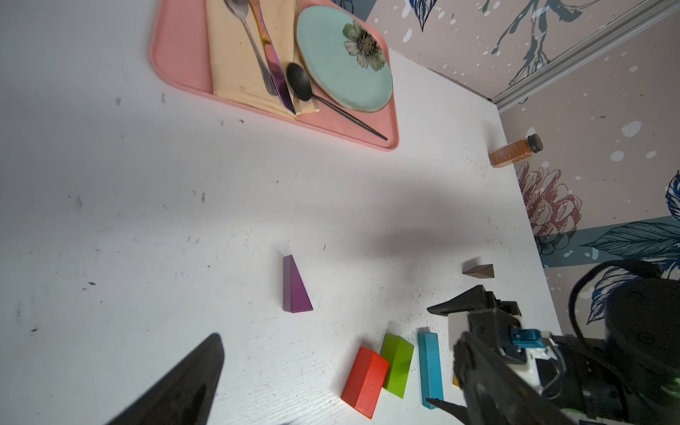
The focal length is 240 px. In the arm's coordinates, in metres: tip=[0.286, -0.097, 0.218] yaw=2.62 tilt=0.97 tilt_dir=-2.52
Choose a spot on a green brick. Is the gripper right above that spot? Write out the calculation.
Green brick: pixel (397, 349)
Where the gripper would land: (241, 323)
Gap right in the image ≈ 0.198 m
Gap up in the image ≈ -0.033 m
Image right, in the arm's axes = (cos(yaw), sin(yaw)) = (cos(2.62), sin(2.62)) = (-0.867, 0.498)
Image up, in the arm's axes = (-sin(yaw), cos(yaw)) = (-0.498, -0.867)
Move = gap right × image right + gap up × image up = 0.198 × (-0.867, 0.498) + (-0.033) × (-0.498, -0.867) = (-0.155, 0.127) m
Target = tip + move = (0.286, -0.097) + (-0.155, 0.127) = (0.131, 0.030) m
Distance to move = √((-0.155)² + 0.127²) = 0.200 m
Lined up (within 0.02 m)? 0.200 ≥ 0.02, so no
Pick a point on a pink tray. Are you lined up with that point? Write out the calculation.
Pink tray: pixel (178, 54)
Where the gripper would land: (241, 323)
Gap right in the image ≈ -0.117 m
Gap up in the image ≈ 0.282 m
Image right, in the arm's axes = (cos(yaw), sin(yaw)) = (cos(2.62), sin(2.62)) = (-0.867, 0.498)
Image up, in the arm's axes = (-sin(yaw), cos(yaw)) = (-0.498, -0.867)
Move = gap right × image right + gap up × image up = -0.117 × (-0.867, 0.498) + 0.282 × (-0.498, -0.867) = (-0.039, -0.303) m
Target = tip + move = (0.286, -0.097) + (-0.039, -0.303) = (0.247, -0.400) m
Distance to move = √((-0.039)² + (-0.303)²) = 0.305 m
Lined up (within 0.02 m)? 0.305 ≥ 0.02, so no
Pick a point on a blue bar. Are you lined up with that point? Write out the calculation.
Blue bar: pixel (428, 341)
Where the gripper would land: (241, 323)
Gap right in the image ≈ 0.273 m
Gap up in the image ≈ -0.030 m
Image right, in the arm's axes = (cos(yaw), sin(yaw)) = (cos(2.62), sin(2.62)) = (-0.867, 0.498)
Image up, in the arm's axes = (-sin(yaw), cos(yaw)) = (-0.498, -0.867)
Move = gap right × image right + gap up × image up = 0.273 × (-0.867, 0.498) + (-0.030) × (-0.498, -0.867) = (-0.222, 0.162) m
Target = tip + move = (0.286, -0.097) + (-0.222, 0.162) = (0.064, 0.065) m
Distance to move = √((-0.222)² + 0.162²) = 0.275 m
Lined up (within 0.02 m)? 0.275 ≥ 0.02, so no
